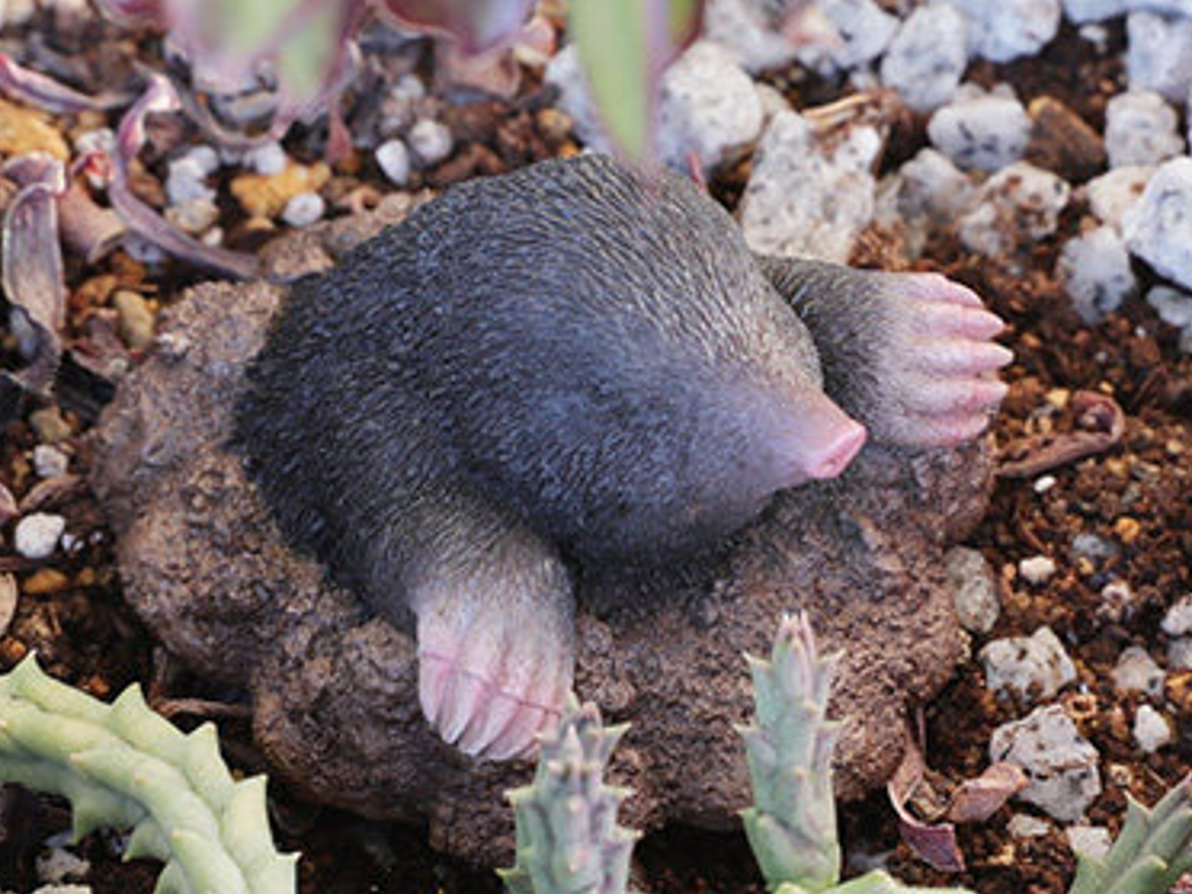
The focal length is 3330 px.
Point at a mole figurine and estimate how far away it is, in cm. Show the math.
Location: (575, 411)
Opposite edges: (267, 501), (972, 296)
Apparent span = √((972 - 267)² + (501 - 296)²) = 734 px
Real span ≈ 10.7 cm
Distance = focal length · real span / apparent span = 3330 · 10.7 / 734 = 48.5 cm
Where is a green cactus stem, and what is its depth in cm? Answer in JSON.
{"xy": [575, 889], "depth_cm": 39.9}
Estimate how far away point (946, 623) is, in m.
0.498
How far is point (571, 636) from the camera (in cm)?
48.0
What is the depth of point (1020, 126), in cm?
56.4
